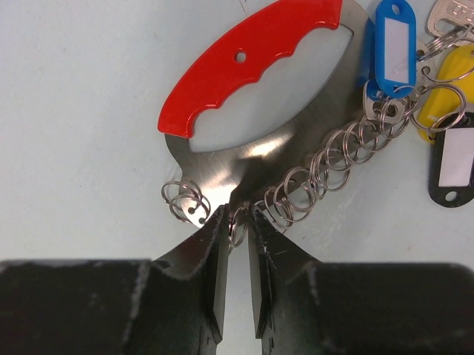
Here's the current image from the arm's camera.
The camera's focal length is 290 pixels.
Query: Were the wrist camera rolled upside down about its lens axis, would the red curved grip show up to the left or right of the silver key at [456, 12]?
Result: right
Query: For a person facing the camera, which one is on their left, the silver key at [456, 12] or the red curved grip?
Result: the silver key
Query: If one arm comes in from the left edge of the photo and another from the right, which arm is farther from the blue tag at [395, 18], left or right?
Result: left
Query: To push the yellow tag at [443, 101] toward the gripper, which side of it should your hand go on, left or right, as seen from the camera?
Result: right
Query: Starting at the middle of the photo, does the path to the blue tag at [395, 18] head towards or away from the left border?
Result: away from
